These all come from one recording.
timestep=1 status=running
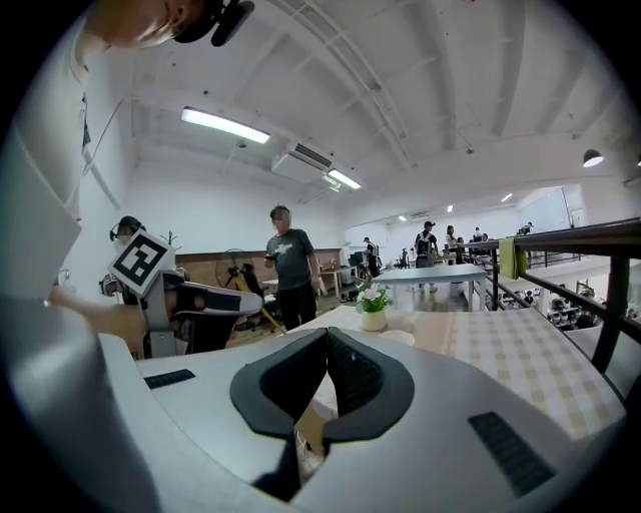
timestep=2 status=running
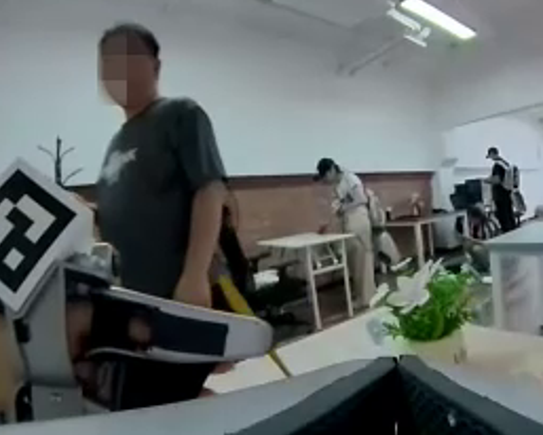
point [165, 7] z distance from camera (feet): 9.7
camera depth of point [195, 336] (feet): 0.6
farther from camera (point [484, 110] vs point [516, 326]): point [484, 110]
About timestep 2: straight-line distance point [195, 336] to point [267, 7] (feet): 12.3
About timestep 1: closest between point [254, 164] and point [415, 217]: point [254, 164]
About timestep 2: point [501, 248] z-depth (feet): 4.0
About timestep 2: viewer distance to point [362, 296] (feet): 9.8
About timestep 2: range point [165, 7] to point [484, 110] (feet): 13.9
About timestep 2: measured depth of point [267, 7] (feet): 10.3
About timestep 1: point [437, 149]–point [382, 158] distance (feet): 5.0
